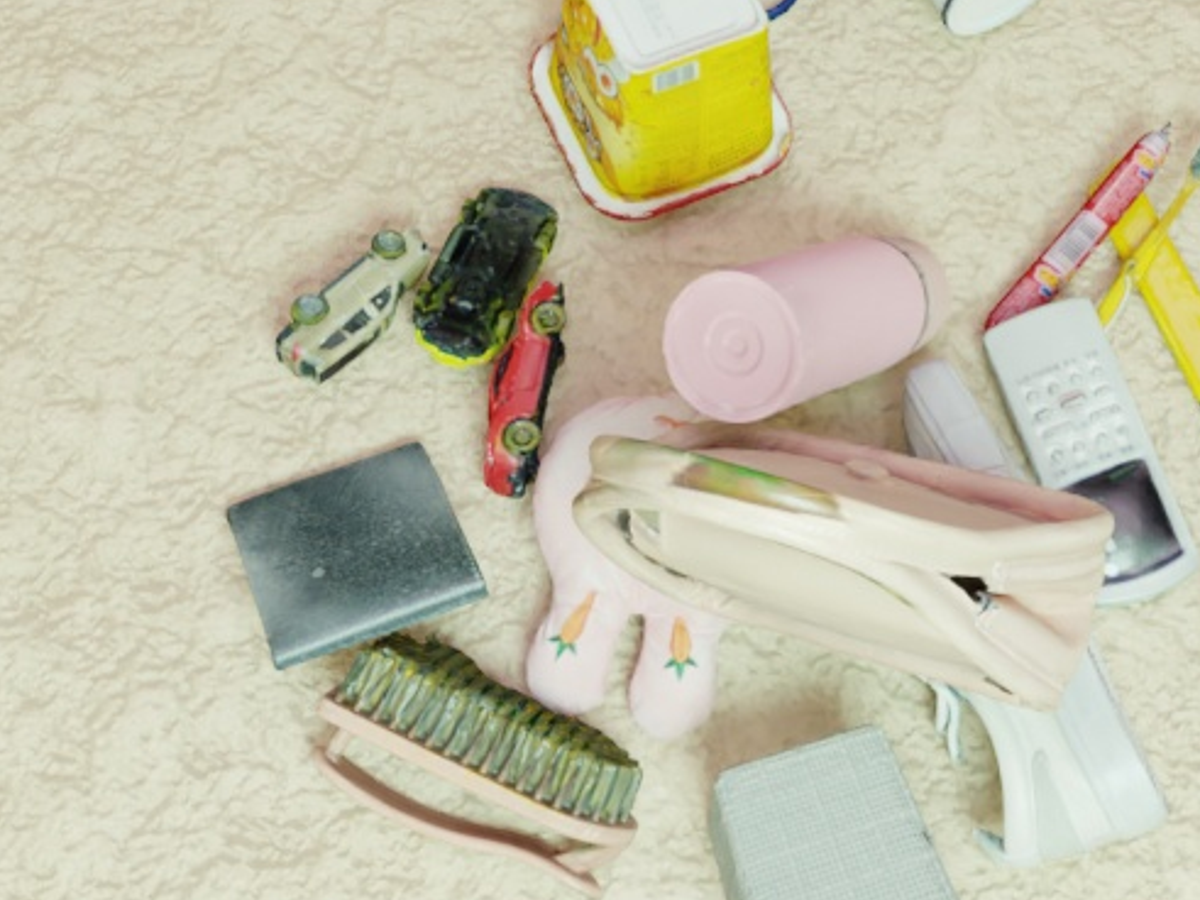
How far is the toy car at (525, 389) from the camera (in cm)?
106.2
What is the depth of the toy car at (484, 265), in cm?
109.4
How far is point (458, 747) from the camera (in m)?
0.95
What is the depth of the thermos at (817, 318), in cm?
102.5
